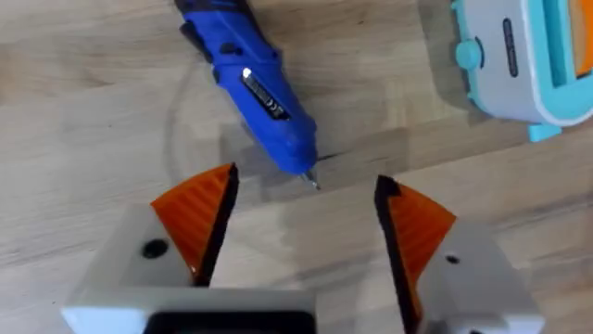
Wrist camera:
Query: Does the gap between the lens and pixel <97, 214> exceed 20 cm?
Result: yes
